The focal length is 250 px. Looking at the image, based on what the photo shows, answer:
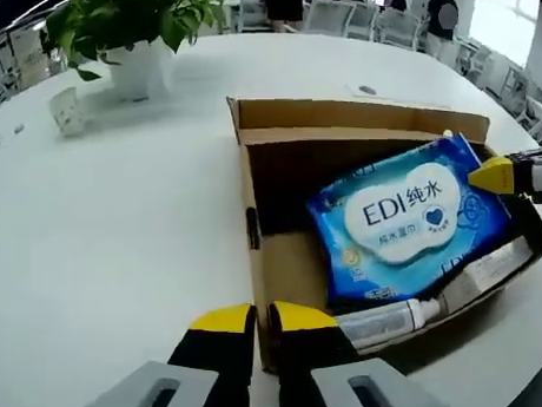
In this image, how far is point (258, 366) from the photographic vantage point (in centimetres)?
16.4

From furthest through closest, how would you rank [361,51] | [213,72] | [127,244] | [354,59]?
[361,51], [354,59], [213,72], [127,244]

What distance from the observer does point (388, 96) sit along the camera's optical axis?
0.47m

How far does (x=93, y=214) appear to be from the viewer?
0.816 ft

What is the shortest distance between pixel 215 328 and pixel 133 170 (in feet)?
0.94

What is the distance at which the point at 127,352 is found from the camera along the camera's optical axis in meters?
0.16

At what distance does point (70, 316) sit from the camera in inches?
6.57

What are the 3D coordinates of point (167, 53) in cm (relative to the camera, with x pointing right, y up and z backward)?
(-20.7, 30.0, -40.4)

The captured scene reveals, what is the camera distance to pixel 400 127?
0.35 meters

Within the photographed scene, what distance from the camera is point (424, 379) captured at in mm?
143

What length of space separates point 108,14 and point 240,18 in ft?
9.12

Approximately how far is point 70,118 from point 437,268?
0.57 m

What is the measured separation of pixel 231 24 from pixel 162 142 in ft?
10.37

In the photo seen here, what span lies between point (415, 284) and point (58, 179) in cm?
46.7

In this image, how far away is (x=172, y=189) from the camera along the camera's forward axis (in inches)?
10.88

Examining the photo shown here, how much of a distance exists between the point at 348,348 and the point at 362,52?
2.954 feet

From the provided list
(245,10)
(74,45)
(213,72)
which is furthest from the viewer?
(245,10)

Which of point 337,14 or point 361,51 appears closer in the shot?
point 361,51

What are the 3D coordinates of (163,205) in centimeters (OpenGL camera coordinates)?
(-12.0, -0.3, -26.1)

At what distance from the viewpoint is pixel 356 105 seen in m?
0.33

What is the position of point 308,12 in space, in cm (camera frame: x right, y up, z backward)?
(29.9, 146.6, -149.4)

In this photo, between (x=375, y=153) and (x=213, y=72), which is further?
(x=213, y=72)

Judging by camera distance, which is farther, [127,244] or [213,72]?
[213,72]
